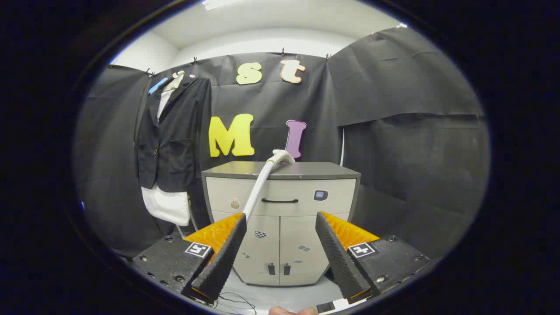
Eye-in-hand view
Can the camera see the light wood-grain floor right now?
No
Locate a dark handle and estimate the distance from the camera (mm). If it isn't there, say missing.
280,201, 433 mm
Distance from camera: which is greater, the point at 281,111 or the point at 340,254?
The point at 281,111
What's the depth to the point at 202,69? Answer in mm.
About 793 mm
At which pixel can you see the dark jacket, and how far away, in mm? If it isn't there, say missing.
173,131, 445 mm
